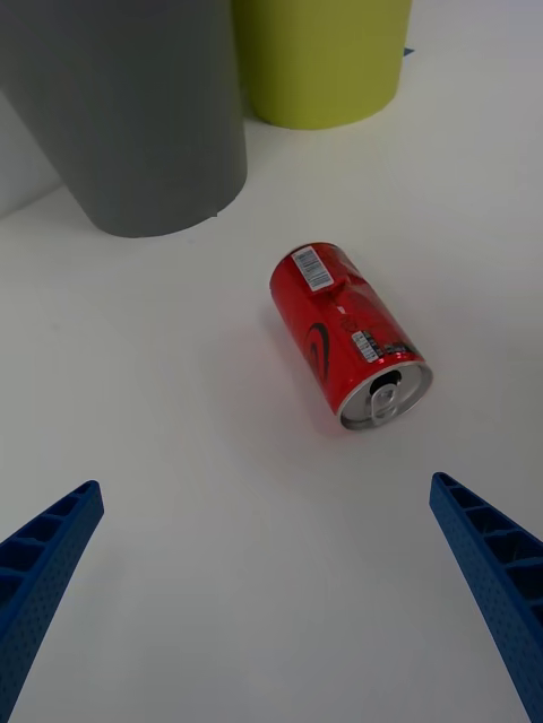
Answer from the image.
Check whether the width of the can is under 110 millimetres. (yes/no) yes
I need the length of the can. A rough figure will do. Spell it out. one hundred twelve millimetres
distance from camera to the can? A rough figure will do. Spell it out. two hundred twenty millimetres
